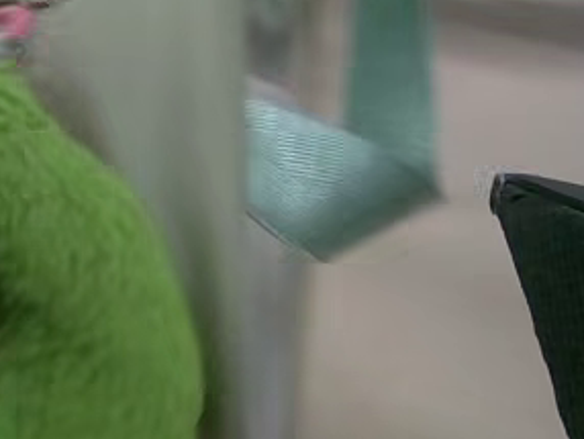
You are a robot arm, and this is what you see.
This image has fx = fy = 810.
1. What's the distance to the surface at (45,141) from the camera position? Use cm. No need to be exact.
I'd estimate 9 centimeters.
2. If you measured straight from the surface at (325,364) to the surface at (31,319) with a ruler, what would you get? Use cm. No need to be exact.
Around 19 centimeters, point to point.
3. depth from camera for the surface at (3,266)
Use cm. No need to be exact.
Somewhere near 8 centimeters.
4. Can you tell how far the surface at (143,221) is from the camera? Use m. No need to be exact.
Depth: 0.09 meters.
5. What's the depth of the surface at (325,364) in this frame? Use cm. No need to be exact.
Close to 27 centimeters.
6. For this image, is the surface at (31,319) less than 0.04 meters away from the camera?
No.
